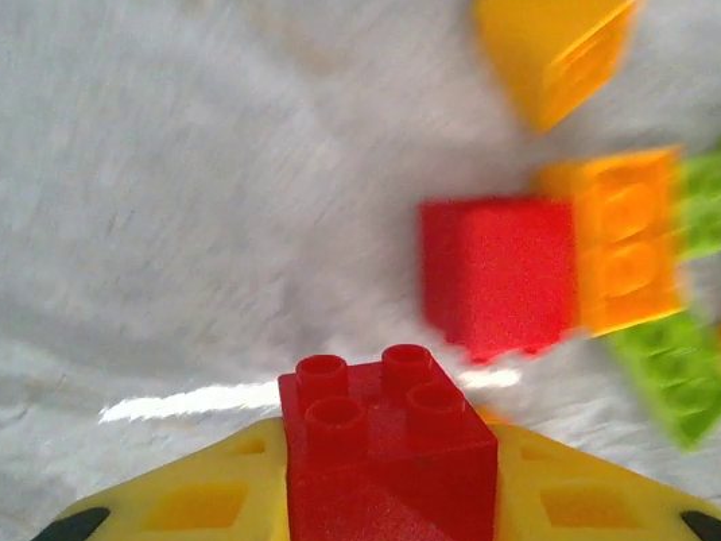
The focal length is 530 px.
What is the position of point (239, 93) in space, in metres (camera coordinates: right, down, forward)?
(-0.031, -0.046, 0.137)

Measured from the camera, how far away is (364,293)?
6.16 inches

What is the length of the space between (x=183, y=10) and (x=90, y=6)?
2.1cm

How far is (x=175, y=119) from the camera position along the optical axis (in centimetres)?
13.4

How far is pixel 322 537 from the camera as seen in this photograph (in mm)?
66

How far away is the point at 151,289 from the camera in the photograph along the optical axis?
0.140 meters

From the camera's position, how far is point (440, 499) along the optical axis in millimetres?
65

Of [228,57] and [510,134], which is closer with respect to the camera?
[228,57]

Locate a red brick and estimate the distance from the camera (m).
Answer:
(499, 273), 0.132 m

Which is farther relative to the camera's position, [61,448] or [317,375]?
[61,448]

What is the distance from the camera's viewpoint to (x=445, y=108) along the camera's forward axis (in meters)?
0.153

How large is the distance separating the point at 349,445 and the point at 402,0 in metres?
0.125

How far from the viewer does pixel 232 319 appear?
14.8 centimetres

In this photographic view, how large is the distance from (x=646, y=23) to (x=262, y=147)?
5.19 inches

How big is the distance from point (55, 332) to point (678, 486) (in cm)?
22.9

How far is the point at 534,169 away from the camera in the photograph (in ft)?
0.540

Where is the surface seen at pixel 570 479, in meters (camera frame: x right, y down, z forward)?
(0.027, 0.027, 0.068)
